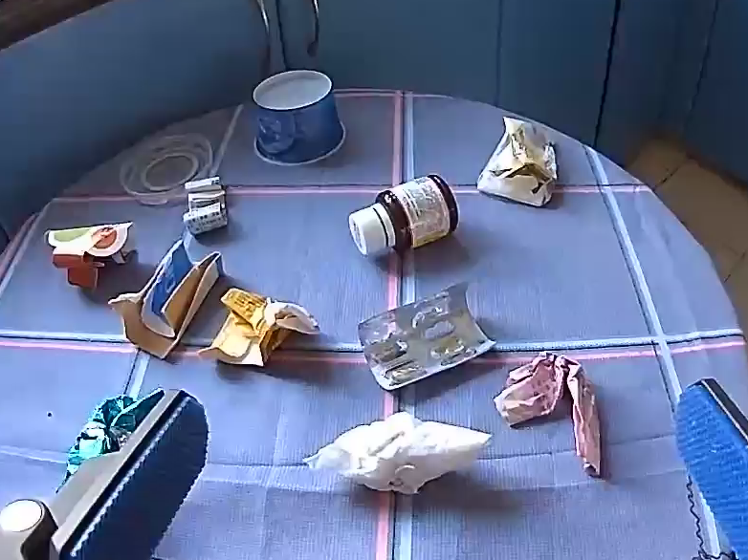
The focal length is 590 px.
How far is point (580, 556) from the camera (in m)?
0.26
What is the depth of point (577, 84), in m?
1.14
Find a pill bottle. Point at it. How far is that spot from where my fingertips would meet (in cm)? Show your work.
Where the fingertips would meet: pixel (445, 384), depth ≈ 12.9 cm
Pill bottle: pixel (411, 214), depth ≈ 39.4 cm
Ahead = object depth − fingertip depth = 39.4 − 12.9 = 26.5 cm
Right of the fingertips ≈ -2.1 cm
Down from the fingertips ≈ -4.2 cm
Straight-line distance = √(ahead² + right² + down²) = √(26.5² + (-2.1)² + (-4.2)²) = 26.9 cm
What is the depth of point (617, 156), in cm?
143.5
